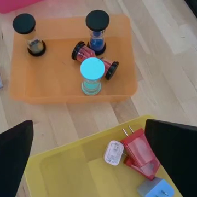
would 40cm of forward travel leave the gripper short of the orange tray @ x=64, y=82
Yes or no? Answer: no
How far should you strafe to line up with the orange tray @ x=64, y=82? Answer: Probably 34mm to the left.
